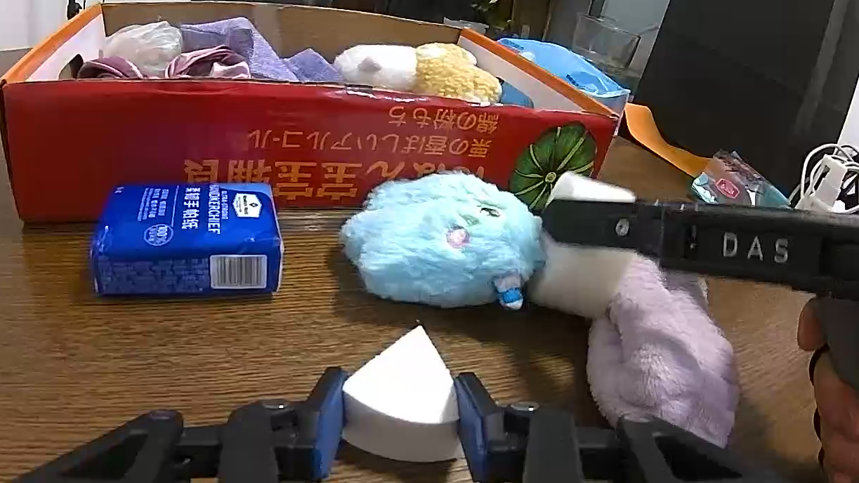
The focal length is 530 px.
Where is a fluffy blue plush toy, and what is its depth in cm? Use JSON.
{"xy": [441, 240], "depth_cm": 19.7}
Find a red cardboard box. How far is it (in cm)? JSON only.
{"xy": [265, 138], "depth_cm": 21.6}
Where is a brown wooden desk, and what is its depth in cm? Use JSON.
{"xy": [20, 349], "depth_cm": 14.7}
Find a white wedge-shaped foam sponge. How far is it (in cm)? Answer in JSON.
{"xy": [399, 405], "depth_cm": 13.6}
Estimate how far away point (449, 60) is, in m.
0.374
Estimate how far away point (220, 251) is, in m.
0.181
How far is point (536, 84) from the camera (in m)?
0.346
